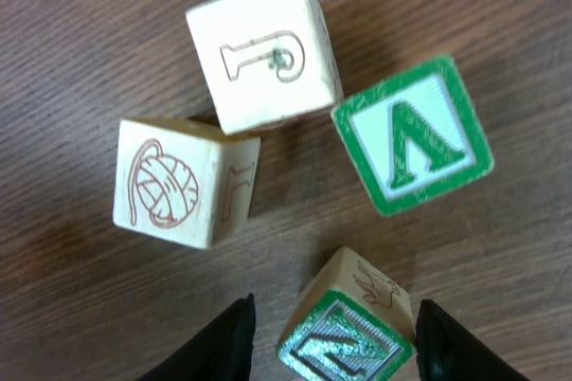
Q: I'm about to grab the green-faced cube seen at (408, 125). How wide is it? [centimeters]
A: 2.9 cm.
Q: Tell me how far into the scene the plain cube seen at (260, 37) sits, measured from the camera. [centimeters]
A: 7.9 cm.
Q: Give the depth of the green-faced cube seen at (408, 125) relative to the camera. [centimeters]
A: 7.9 cm.
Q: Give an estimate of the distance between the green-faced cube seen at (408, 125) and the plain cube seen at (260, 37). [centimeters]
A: 4.0 cm.
